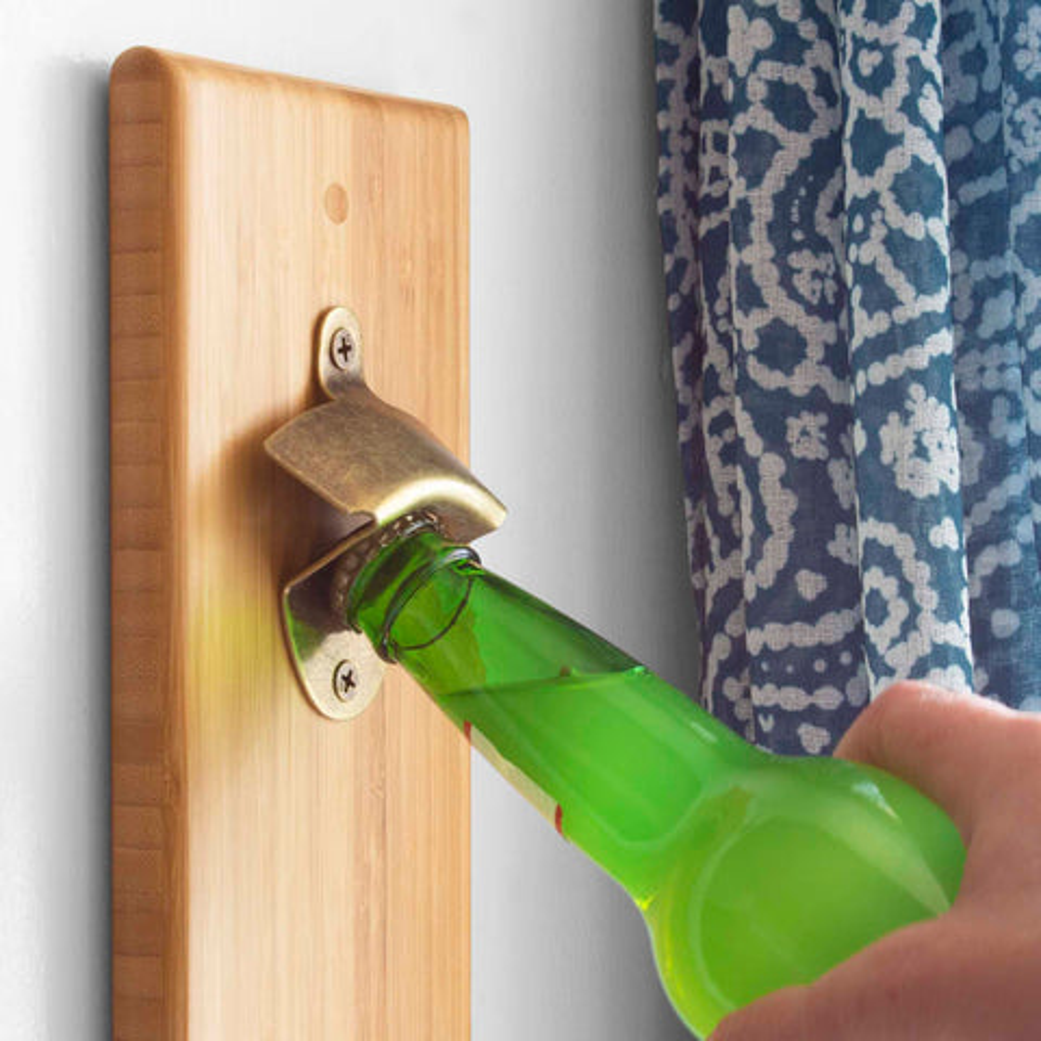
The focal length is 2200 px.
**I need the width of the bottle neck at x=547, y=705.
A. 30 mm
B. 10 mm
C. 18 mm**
A. 30 mm

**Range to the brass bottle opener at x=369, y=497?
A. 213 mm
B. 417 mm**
B. 417 mm

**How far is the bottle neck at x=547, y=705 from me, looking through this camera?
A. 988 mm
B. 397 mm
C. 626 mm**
B. 397 mm

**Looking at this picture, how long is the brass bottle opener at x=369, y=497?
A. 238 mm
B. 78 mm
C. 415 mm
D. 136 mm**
B. 78 mm

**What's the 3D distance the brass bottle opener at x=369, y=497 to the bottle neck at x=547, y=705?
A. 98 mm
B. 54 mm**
B. 54 mm

